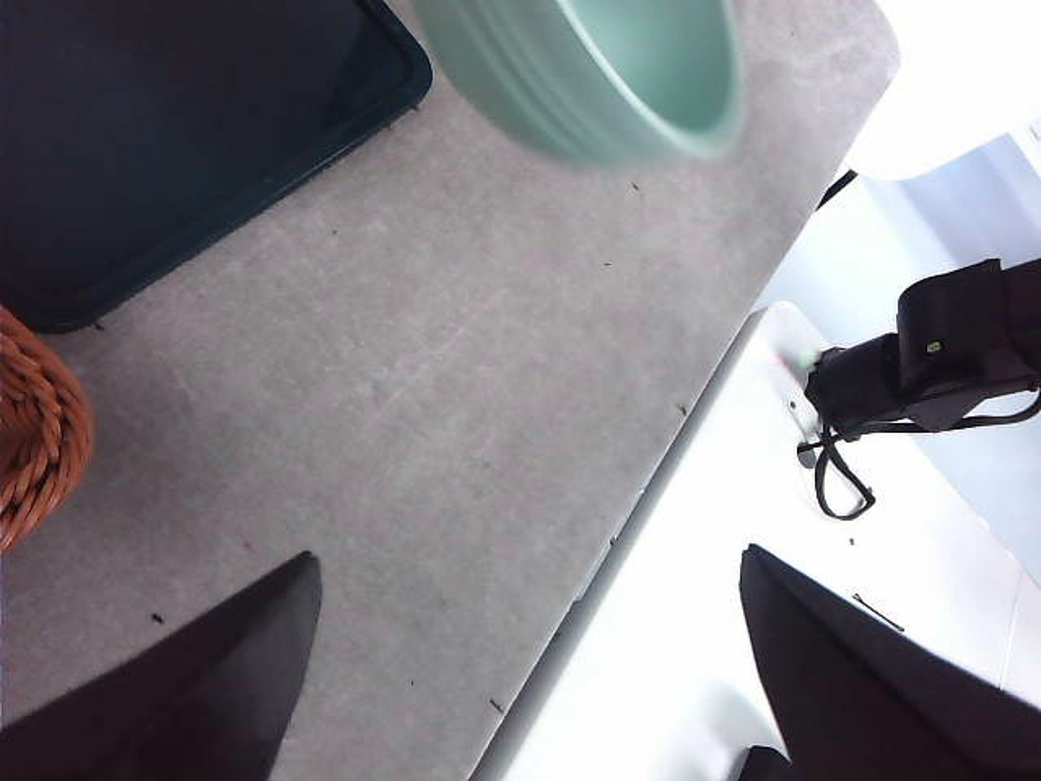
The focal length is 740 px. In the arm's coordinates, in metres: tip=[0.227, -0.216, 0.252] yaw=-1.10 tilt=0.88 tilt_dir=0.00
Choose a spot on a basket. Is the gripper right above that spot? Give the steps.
Basket: pixel (31, 430)
Going straight down, the gripper lands at: (275, 652)
Error right in the picture ≈ -0.096 m
Error up in the picture ≈ 0.063 m
Picture right, in the arm's axes = (cos(yaw), sin(yaw)) = (cos(-1.10), sin(-1.10)) = (0.454, -0.891)
Picture up, in the arm's axes = (-sin(yaw), cos(yaw)) = (0.891, 0.454)
Move = error right × picture right + error up × picture up = -0.096 × (0.454, -0.891) + 0.063 × (0.891, 0.454) = (0.013, 0.114) m
New position = tip + move = (0.227, -0.216) + (0.013, 0.114) = (0.240, -0.102) m
Length of the move = √(0.013² + 0.114²) = 0.115 m
Lined up (within 0.02 m)? 0.115 ≥ 0.02, so no
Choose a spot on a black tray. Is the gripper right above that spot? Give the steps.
Black tray: pixel (161, 145)
Going straight down, the gripper lands at: (275, 652)
Error right in the picture ≈ -0.081 m
Error up in the picture ≈ 0.215 m
Picture right, in the arm's axes = (cos(yaw), sin(yaw)) = (cos(-1.10), sin(-1.10)) = (0.454, -0.891)
Picture up, in the arm's axes = (-sin(yaw), cos(yaw)) = (0.891, 0.454)
Move = error right × picture right + error up × picture up = -0.081 × (0.454, -0.891) + 0.215 × (0.891, 0.454) = (0.155, 0.170) m
New position = tip + move = (0.227, -0.216) + (0.155, 0.170) = (0.382, -0.046) m
Length of the move = √(0.155² + 0.170²) = 0.230 m
Lined up (within 0.02 m)? 0.230 ≥ 0.02, so no
